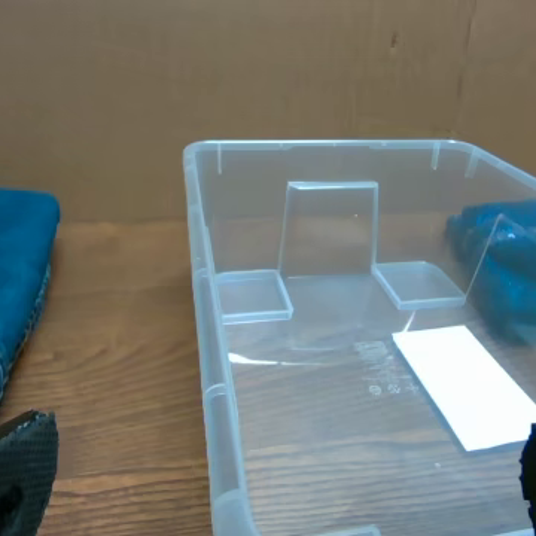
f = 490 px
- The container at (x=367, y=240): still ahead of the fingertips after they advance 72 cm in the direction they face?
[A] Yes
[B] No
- B
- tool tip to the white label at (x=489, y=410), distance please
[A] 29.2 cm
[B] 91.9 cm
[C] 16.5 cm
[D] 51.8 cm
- A
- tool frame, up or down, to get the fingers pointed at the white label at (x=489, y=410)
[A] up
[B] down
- B
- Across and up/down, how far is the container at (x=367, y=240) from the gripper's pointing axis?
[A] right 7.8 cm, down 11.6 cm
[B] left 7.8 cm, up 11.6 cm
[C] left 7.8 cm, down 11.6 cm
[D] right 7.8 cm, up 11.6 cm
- A
